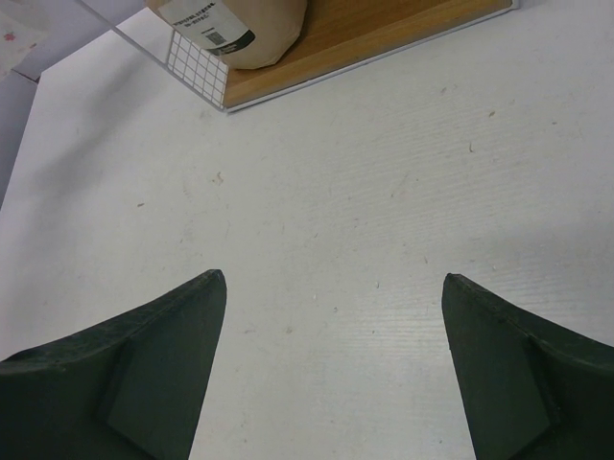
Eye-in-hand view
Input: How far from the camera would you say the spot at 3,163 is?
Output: 31.4 inches
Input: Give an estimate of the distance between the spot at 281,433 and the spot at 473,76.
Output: 11.8 inches
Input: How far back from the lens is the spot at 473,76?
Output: 11.9 inches
